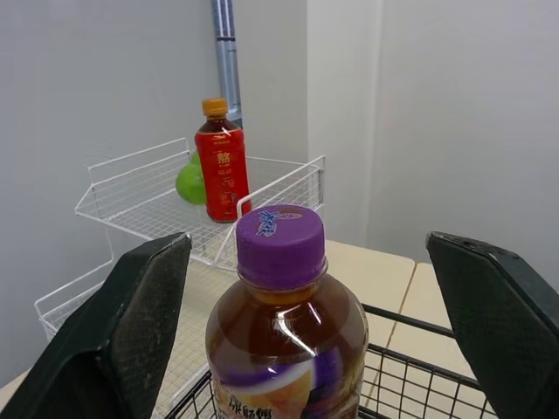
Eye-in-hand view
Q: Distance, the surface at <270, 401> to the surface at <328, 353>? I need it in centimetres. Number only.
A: 2.1
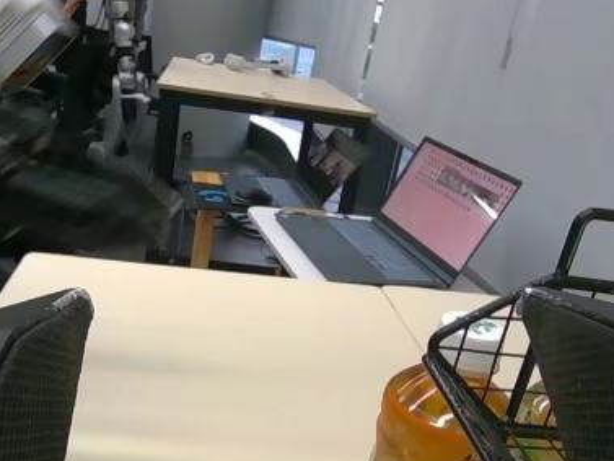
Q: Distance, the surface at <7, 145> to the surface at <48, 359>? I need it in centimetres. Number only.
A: 23.6
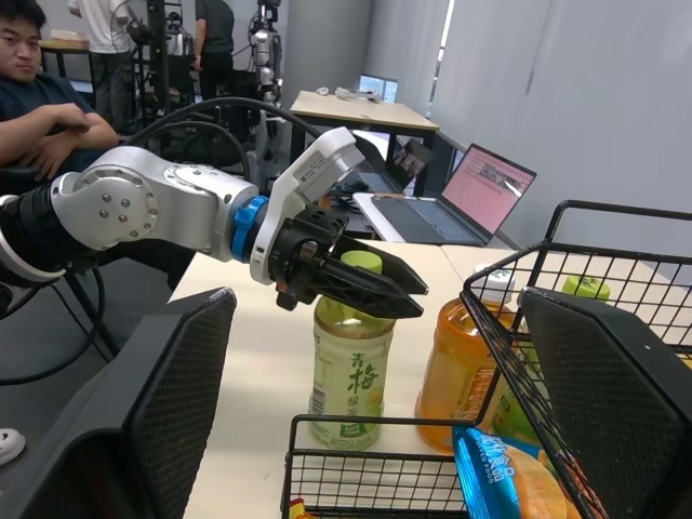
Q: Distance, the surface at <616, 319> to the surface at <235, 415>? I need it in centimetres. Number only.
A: 34.4
